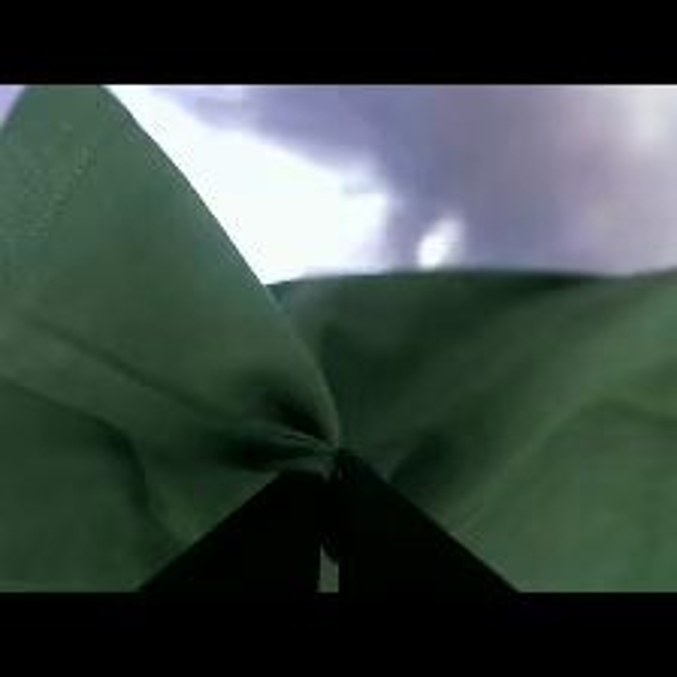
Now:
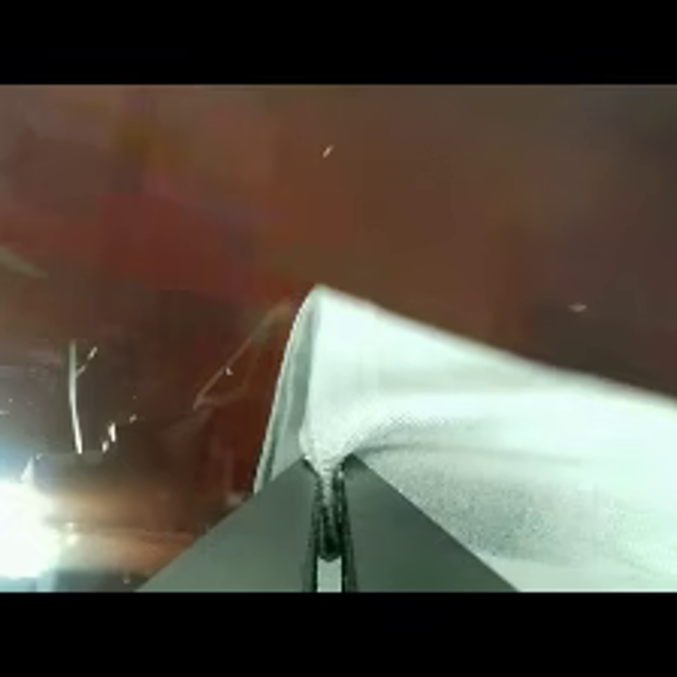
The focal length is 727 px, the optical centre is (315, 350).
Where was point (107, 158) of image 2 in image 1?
out of view
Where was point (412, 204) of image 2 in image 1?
out of view
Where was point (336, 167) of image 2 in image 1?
out of view
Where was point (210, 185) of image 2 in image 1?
out of view
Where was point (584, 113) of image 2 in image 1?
out of view
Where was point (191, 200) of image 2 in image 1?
out of view
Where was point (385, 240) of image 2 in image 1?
out of view
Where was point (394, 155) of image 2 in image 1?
out of view
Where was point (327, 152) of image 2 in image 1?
out of view
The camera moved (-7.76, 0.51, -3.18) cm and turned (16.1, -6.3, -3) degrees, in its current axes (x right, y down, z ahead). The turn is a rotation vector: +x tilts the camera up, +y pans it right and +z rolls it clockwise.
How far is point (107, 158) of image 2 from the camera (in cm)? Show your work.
Same point in image 1: out of view, so can't triangulate
Depth ≈ 23.6 cm
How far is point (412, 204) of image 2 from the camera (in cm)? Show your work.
Same point in image 1: out of view, so can't triangulate
Depth ≈ 26.3 cm
